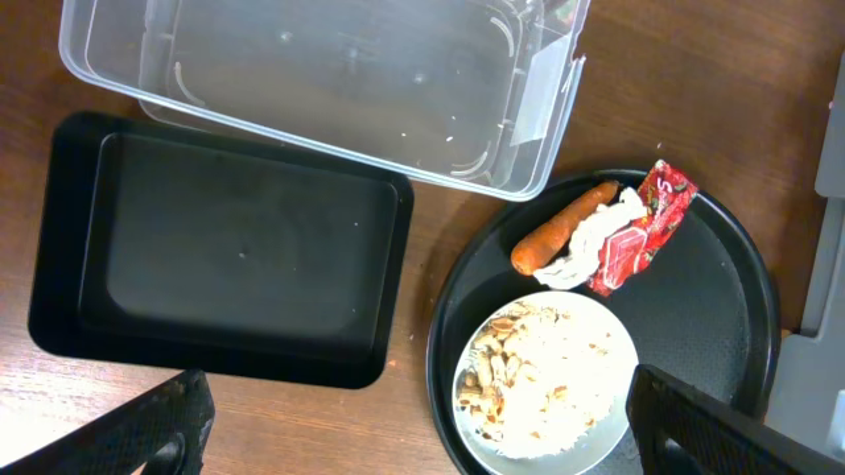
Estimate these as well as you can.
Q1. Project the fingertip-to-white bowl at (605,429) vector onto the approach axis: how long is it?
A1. Roughly 22.8 centimetres ahead of the tips.

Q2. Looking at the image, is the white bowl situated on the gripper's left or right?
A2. That's right.

